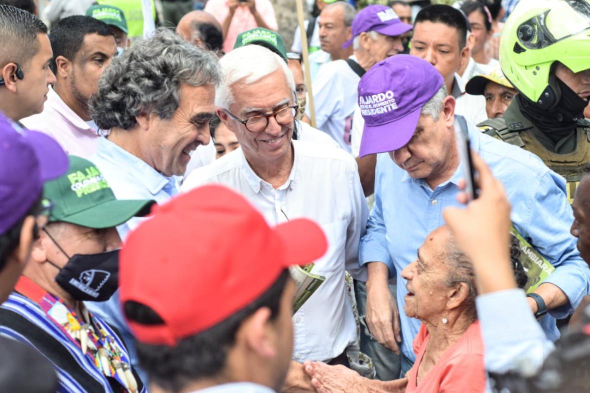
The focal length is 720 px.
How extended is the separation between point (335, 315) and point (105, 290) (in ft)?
4.52

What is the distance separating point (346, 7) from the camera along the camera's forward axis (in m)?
8.45

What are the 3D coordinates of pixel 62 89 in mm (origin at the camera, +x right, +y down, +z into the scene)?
(-1613, -745, 4980)

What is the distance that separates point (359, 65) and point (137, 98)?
13.3 feet

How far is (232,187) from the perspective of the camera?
136 inches

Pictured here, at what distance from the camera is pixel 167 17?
10656 mm

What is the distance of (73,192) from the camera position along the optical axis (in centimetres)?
238

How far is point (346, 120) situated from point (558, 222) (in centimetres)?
345

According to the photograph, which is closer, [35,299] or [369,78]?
[35,299]

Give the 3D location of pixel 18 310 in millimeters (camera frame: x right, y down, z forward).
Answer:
(-839, 345, 2174)

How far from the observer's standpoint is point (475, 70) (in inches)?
259

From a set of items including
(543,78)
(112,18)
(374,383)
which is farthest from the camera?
(112,18)

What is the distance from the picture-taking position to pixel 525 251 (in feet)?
10.3

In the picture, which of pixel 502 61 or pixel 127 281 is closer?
pixel 127 281

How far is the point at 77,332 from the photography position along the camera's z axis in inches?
91.6

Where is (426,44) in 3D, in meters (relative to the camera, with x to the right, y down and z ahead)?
(1.05, -1.22, 5.75)

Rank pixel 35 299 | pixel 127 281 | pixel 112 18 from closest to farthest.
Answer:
1. pixel 127 281
2. pixel 35 299
3. pixel 112 18

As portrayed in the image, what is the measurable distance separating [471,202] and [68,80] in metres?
4.01

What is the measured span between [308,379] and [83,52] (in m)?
3.12

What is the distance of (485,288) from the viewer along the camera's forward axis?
1.62 metres

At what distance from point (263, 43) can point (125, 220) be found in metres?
3.22

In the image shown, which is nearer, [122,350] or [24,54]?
[122,350]

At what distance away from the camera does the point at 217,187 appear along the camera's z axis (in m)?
1.63
